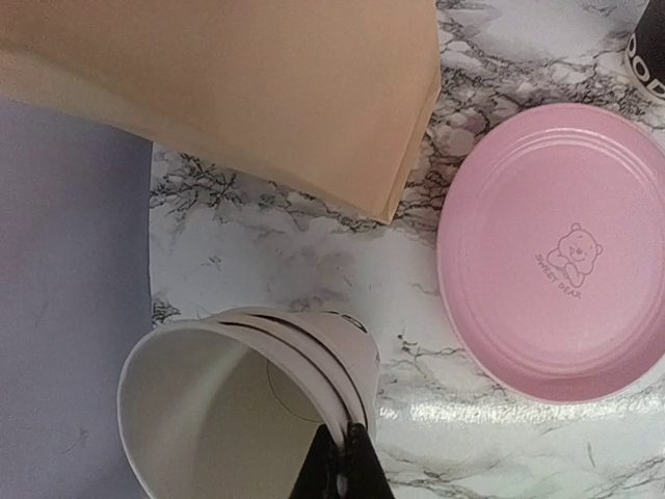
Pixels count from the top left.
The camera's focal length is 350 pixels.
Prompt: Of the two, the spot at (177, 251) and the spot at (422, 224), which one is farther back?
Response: The spot at (177, 251).

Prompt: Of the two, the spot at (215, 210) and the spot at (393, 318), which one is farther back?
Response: The spot at (215, 210).

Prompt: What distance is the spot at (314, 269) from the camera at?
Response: 26.7 cm.

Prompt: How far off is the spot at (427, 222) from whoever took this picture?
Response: 24.0 cm.

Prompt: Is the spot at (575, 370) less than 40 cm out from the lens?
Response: Yes.

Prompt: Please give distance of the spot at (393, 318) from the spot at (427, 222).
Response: 7.3 cm.

